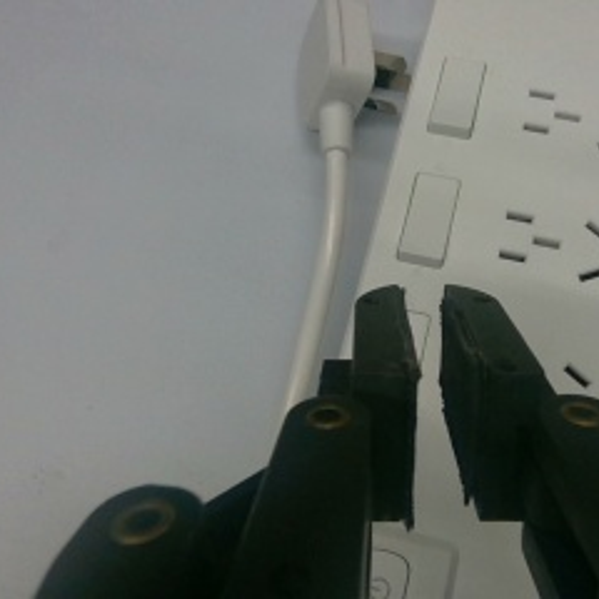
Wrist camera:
To pick up the switch at (435, 193), how wide is it across? Reply in plain English. I'd estimate 13 mm.
What's the camera depth reading for the switch at (435, 193)? Reply in plain English. About 165 mm.
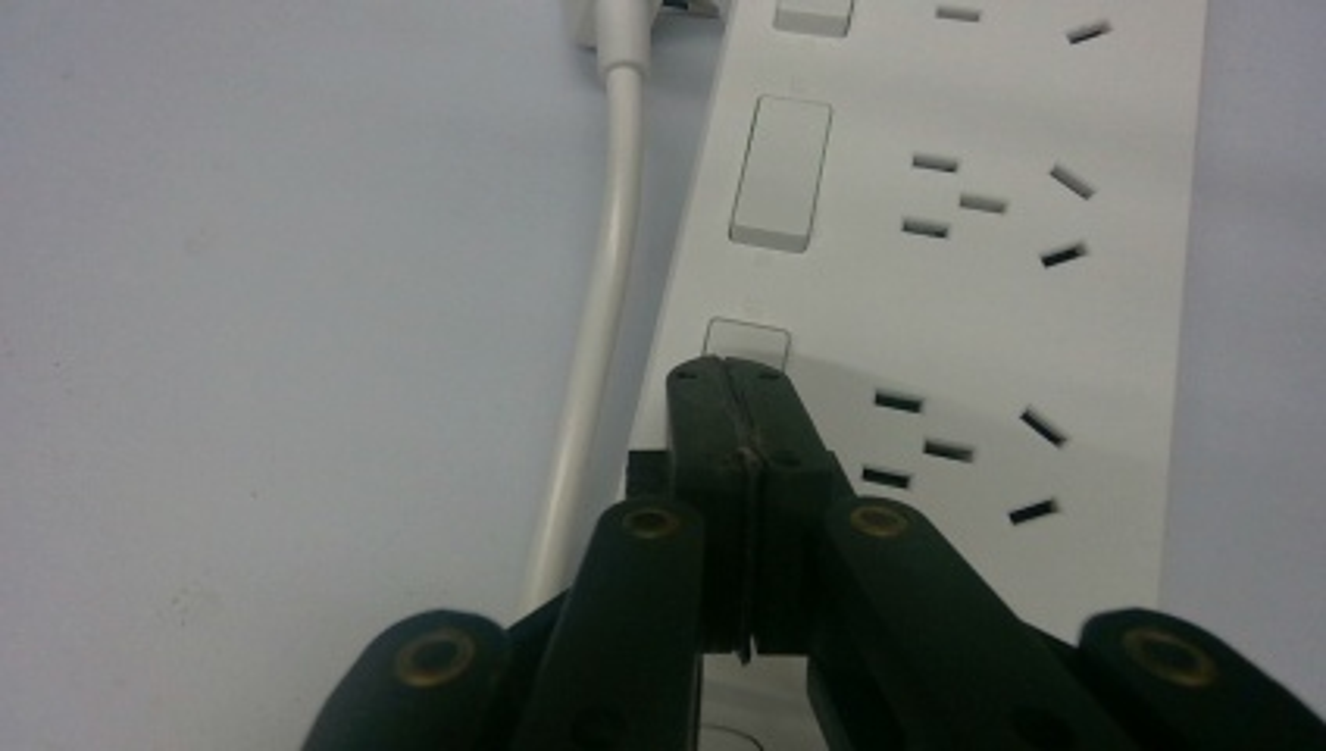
What's the camera depth reading for the white plastic power strip? Reply in plain English. About 114 mm.
